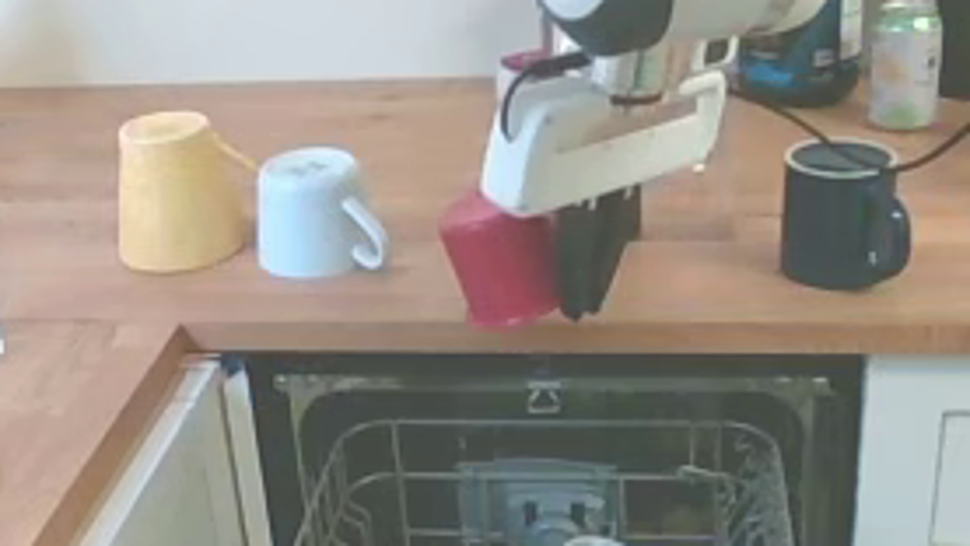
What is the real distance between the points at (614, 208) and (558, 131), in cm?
10.6
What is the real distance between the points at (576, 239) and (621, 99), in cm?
10.5
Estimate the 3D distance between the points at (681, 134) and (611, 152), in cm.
7.3
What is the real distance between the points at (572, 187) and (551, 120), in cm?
5.7
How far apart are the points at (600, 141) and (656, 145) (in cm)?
6.1
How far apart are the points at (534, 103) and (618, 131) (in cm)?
8.2
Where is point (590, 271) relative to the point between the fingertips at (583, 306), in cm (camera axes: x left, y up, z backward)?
-0.1, 2.5, 2.8
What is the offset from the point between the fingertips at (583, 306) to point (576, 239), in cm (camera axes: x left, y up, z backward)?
1.0, 4.6, 4.0
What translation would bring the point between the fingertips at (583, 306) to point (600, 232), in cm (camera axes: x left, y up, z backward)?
-0.7, 5.1, 3.7
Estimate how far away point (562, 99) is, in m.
0.843
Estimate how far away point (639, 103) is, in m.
0.876
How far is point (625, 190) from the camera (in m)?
0.933
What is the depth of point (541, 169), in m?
0.852
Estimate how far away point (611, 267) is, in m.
0.955
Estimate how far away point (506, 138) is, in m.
0.849
